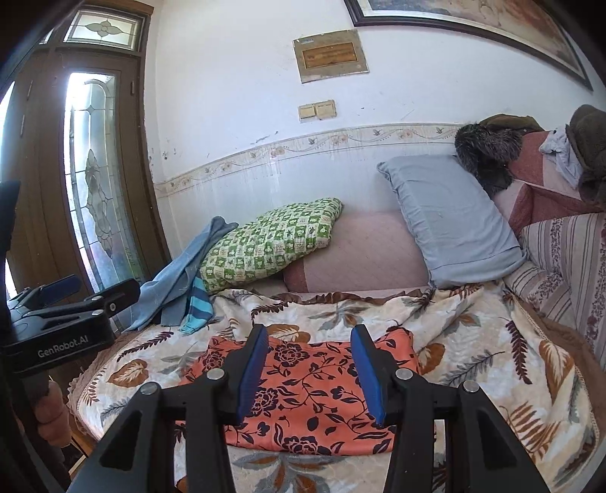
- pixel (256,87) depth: 0.911 metres.
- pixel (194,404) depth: 0.063 metres.
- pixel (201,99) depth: 0.986 metres.
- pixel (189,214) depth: 1.287 metres.
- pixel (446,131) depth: 0.790 metres.
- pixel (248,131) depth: 1.015 metres.
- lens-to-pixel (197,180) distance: 1.182 metres.
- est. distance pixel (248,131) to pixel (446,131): 0.966 metres.
